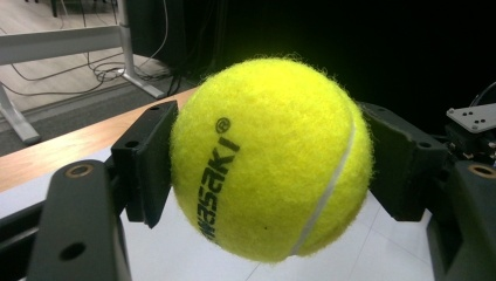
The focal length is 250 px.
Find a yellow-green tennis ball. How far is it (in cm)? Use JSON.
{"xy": [270, 151], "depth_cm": 6.9}
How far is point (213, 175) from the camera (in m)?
0.07
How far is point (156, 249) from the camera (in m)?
0.29
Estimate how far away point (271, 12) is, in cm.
135.8
